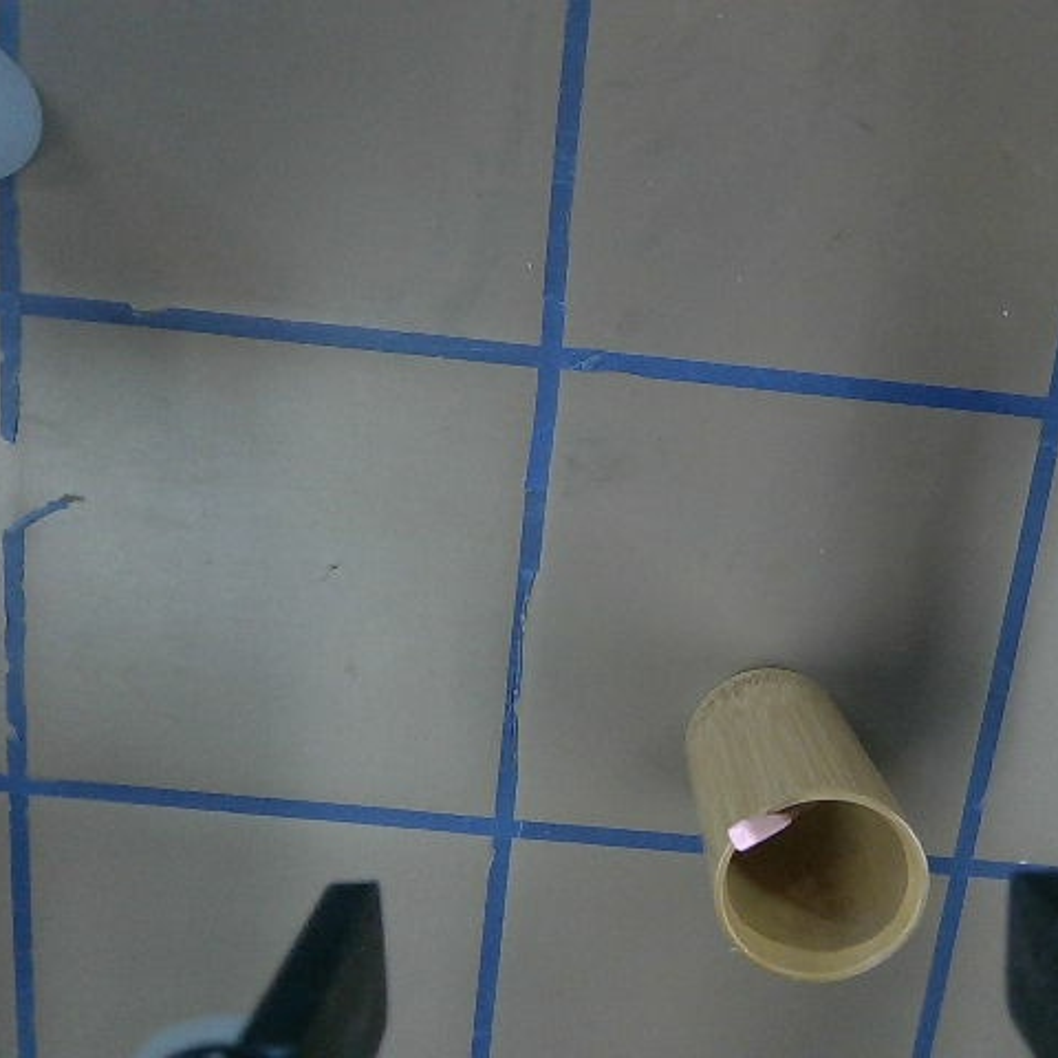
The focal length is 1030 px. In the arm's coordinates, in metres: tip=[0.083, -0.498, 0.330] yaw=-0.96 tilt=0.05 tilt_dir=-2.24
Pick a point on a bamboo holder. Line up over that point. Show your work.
Bamboo holder: pixel (821, 902)
Spot straight below the gripper: (629, 538)
Offset right in the picture ≈ 0.078 m
Offset up in the picture ≈ -0.146 m
Picture right, in the arm's axes = (cos(yaw), sin(yaw)) = (cos(-0.96), sin(-0.96)) = (0.574, -0.819)
Picture up, in the arm's axes = (-sin(yaw), cos(yaw)) = (0.819, 0.574)
Move = offset right × picture right + offset up × picture up = 0.078 × (0.574, -0.819) + (-0.146) × (0.819, 0.574) = (-0.075, -0.148) m
New position = tip + move = (0.083, -0.498) + (-0.075, -0.148) = (0.008, -0.646) m
Length of the move = √((-0.075)² + (-0.148)²) = 0.166 m
Lined up already (within 0.02 m)? 0.166 ≥ 0.02, so no
